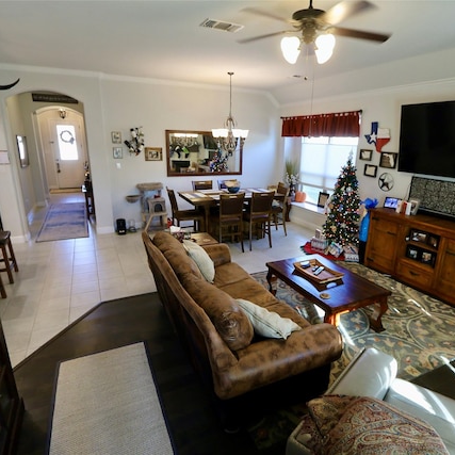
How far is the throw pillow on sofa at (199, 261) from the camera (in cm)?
283.2
